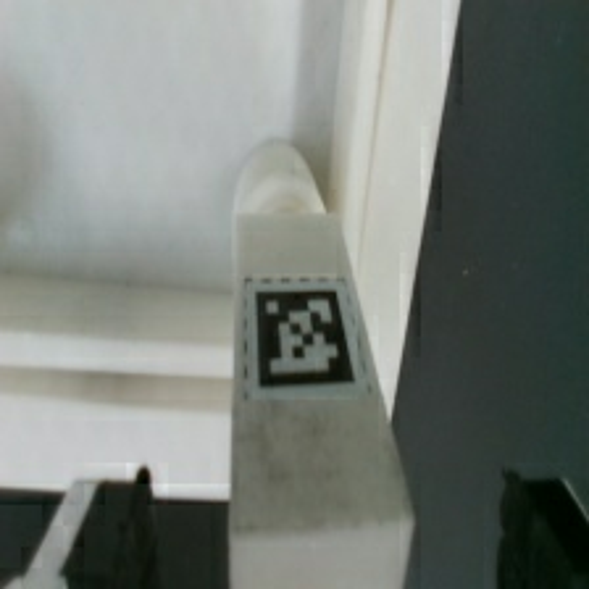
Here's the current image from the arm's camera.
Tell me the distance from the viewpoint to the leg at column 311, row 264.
Roughly 108 millimetres.
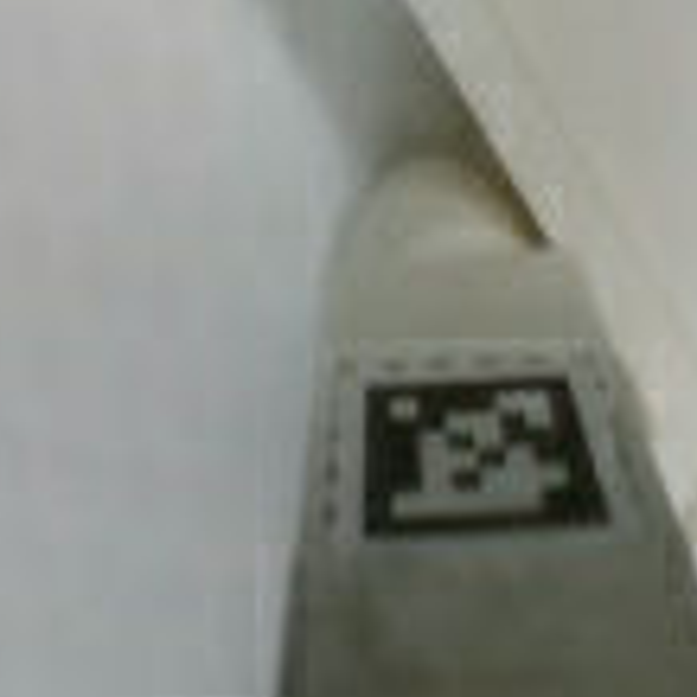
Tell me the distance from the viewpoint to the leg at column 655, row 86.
Roughly 118 millimetres.
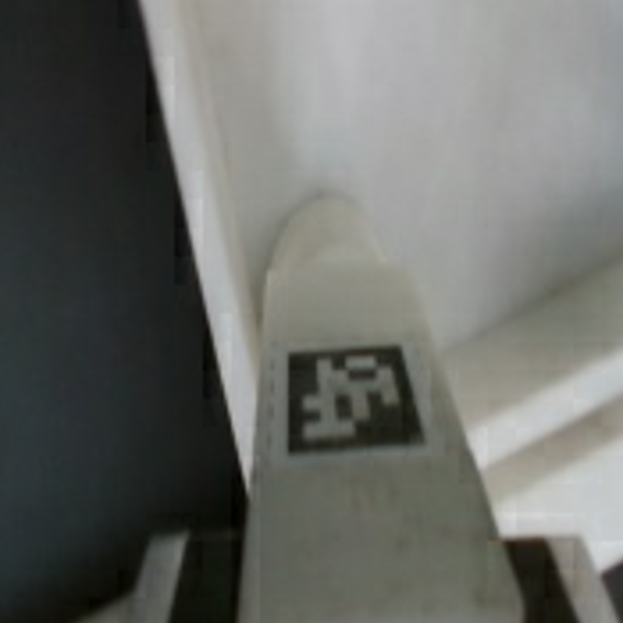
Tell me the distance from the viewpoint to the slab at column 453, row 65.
Roughly 142 millimetres.
